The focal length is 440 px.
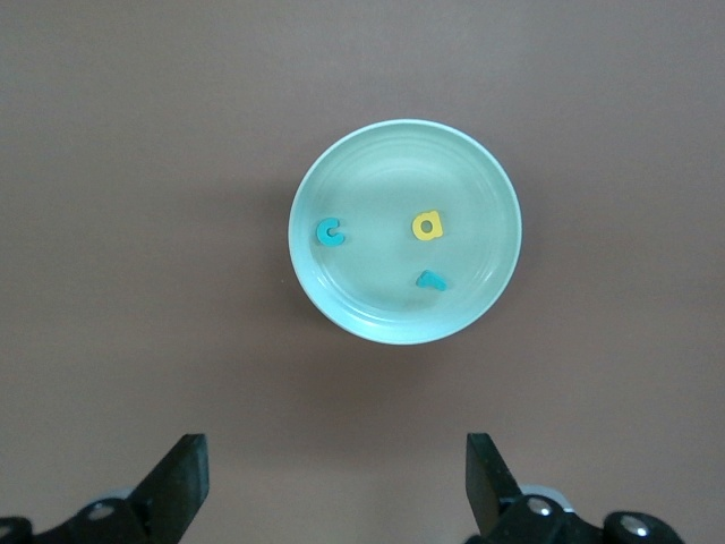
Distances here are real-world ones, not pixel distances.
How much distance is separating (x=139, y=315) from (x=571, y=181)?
0.416m

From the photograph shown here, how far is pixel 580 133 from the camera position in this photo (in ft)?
1.194

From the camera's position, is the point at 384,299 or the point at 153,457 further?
the point at 153,457

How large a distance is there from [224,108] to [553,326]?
14.06 inches

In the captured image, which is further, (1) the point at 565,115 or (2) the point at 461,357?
(2) the point at 461,357

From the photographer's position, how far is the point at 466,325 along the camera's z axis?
39.8cm

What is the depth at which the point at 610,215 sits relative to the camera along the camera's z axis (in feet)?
1.269

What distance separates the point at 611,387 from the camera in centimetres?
44.5

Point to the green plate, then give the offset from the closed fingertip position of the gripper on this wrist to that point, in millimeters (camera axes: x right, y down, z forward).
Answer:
(385, 295), offset (29, -45, 246)

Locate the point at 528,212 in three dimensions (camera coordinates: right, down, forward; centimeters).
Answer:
(14.4, -5.7, 38.7)

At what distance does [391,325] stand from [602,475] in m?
0.305

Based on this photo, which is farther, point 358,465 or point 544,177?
point 358,465

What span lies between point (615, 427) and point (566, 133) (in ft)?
1.025

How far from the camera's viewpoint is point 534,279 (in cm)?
40.8

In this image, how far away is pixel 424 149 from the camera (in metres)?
0.363

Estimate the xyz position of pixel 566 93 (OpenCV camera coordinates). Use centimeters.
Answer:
(16.3, -14.9, 35.4)

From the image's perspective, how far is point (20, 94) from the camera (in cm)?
35.6

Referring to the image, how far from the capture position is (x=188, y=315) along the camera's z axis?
42.2 cm
